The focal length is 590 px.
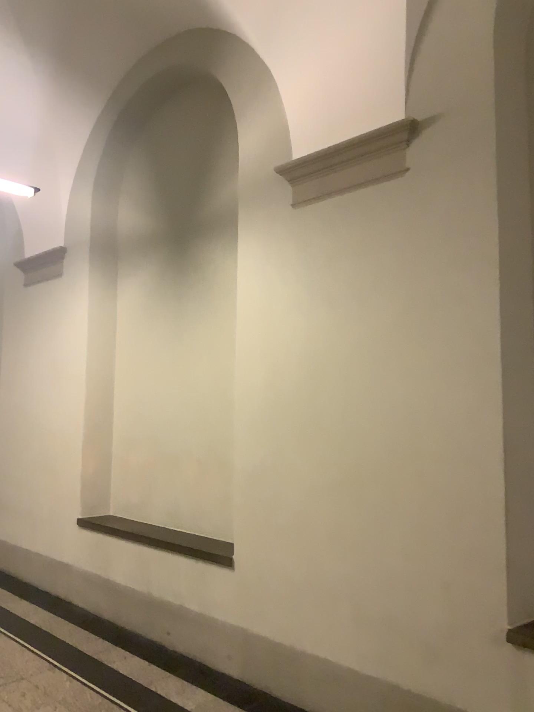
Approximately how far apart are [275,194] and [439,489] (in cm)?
198

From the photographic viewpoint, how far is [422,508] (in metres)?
2.79

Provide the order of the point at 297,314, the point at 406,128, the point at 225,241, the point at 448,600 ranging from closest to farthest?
the point at 448,600
the point at 406,128
the point at 297,314
the point at 225,241

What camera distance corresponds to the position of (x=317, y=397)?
129 inches

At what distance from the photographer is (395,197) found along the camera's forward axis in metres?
3.03

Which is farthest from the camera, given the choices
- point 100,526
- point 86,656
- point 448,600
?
point 100,526

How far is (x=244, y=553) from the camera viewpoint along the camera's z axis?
3.59m

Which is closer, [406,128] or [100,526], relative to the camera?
[406,128]

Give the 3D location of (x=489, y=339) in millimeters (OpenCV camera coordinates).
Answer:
(998, -40, 2633)

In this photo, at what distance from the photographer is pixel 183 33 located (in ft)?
14.3

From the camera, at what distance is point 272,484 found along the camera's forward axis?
3461 millimetres

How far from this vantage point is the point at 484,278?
8.75 ft

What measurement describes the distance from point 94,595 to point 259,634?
177 centimetres

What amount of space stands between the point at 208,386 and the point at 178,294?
0.80 metres

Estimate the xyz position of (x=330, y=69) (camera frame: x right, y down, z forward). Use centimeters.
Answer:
(36, -155, 329)

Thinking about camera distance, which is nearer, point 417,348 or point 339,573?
point 417,348

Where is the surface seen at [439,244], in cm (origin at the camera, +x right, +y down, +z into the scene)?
(83, -50, 283)

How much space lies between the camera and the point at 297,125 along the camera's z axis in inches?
138

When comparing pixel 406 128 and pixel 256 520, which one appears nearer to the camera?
pixel 406 128

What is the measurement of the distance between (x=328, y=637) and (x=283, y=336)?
5.39 feet

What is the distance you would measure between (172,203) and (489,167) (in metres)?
2.73

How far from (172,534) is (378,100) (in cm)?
304

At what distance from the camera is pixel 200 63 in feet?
14.0
